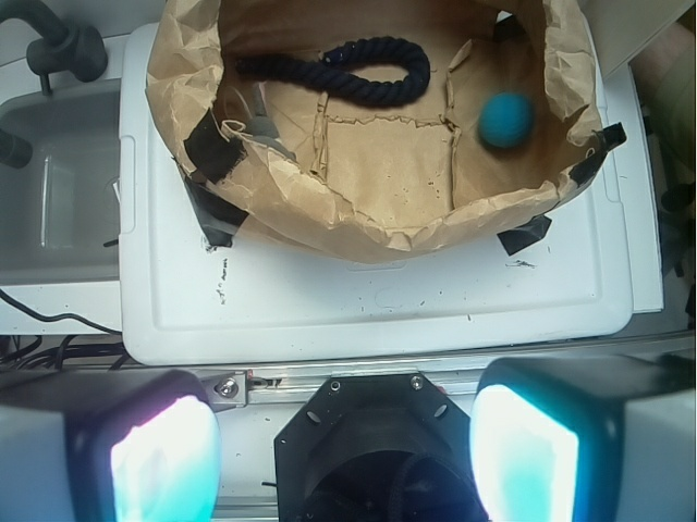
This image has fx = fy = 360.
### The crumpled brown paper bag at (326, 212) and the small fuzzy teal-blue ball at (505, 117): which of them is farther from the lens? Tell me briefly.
The small fuzzy teal-blue ball, I'd say.

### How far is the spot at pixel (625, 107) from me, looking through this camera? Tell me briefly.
Around 29.1 centimetres.

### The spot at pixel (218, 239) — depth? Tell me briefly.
That's 28.1 centimetres.

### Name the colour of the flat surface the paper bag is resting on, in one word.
White

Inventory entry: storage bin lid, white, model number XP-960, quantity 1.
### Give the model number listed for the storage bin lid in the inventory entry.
The model number listed for the storage bin lid is XP-960.

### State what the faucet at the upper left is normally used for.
It is normally used to run water into a sink.

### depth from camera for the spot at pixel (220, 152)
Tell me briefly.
Around 16.9 centimetres.

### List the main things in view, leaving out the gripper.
Paper bag, dark rope, blue ball, white lid, sink, faucet

